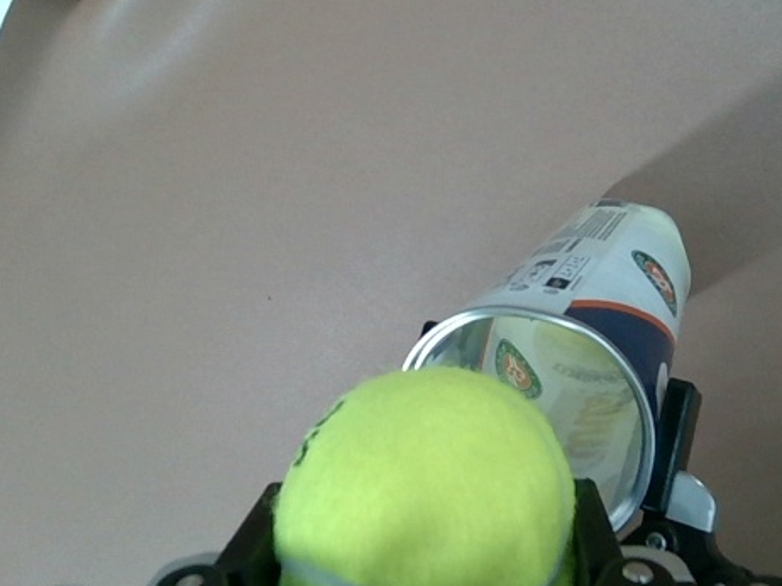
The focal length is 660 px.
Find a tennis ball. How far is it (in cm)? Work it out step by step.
Location: (427, 498)
Endpoints: (275, 519), (571, 519)
Size in the image = 571 - 275 = 296 px
Physical size ~ 5.8 cm
Depth = focal length * physical size / size in the image = 660 * 5.8 / 296 = 12.9 cm
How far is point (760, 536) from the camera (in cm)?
38.4
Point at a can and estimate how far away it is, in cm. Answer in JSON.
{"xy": [578, 329], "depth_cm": 17.2}
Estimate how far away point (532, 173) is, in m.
0.37
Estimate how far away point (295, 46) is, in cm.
40.4
